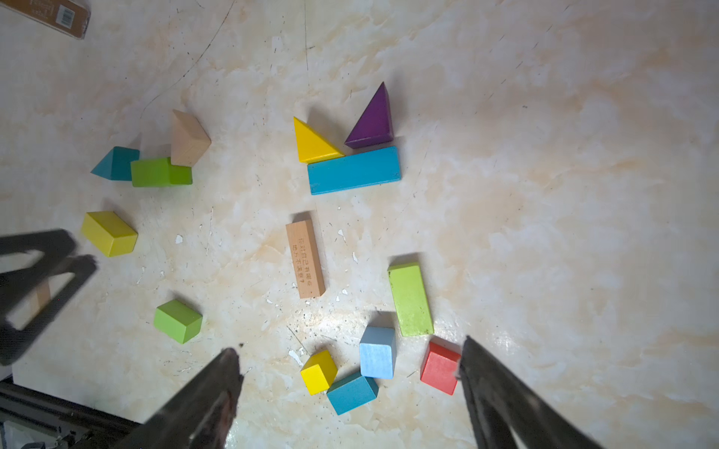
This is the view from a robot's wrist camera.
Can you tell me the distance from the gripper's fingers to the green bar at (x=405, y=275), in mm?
148 millimeters.
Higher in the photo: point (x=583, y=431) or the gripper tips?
The gripper tips.
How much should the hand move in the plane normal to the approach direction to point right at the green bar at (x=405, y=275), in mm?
48 millimeters right, 61 millimeters down.
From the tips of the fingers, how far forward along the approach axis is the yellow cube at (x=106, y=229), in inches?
8.7 inches.
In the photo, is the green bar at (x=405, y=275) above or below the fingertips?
Above.
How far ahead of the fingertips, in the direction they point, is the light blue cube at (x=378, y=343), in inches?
3.8 inches.
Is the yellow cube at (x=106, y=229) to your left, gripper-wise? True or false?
True.
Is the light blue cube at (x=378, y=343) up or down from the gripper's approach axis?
Down.
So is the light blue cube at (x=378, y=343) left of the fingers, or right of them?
Right.
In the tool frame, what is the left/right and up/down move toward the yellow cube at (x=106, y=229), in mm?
322 millimeters left, 71 millimeters down.
